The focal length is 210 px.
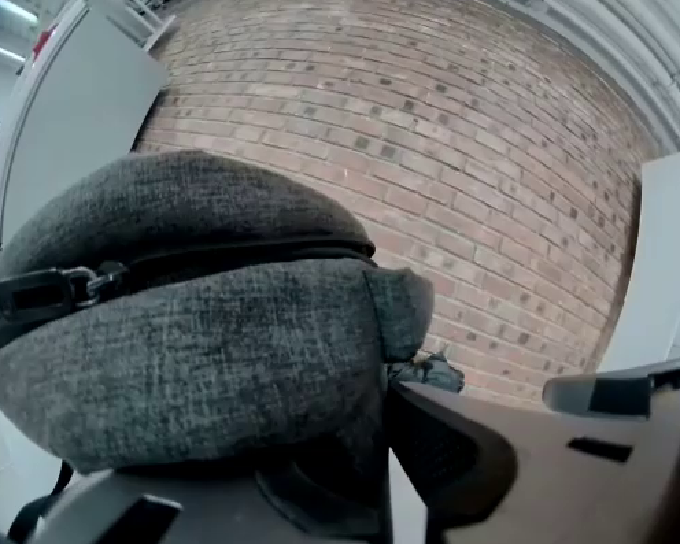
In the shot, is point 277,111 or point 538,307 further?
point 277,111

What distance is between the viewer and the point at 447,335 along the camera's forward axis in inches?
20.75

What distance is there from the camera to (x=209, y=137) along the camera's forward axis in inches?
24.81

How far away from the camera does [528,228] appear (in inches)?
18.12

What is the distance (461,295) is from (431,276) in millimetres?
107

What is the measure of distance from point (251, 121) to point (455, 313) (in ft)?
2.905

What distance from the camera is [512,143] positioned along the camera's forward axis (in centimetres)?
45.0

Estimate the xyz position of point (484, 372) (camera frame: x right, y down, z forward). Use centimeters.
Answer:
(44.7, 31.9, 51.0)

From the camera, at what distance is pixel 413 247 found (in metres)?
0.531

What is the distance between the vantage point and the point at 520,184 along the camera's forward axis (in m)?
0.456

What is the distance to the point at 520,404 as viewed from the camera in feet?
1.599

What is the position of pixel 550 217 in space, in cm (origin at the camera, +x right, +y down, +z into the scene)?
(64.8, -18.5, 44.0)

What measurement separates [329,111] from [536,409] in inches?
50.19

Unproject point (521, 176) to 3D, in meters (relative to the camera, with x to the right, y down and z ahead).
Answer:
(0.537, -0.305, 0.453)

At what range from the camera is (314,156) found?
22.26 inches

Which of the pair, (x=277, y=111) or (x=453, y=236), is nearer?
(x=453, y=236)

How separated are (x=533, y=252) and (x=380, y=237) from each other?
48.0 cm

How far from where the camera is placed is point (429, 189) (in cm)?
51.3

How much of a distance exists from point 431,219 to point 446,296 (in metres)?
0.219

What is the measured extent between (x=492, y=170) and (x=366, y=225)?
414 millimetres

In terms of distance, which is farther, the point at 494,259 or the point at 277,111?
the point at 277,111
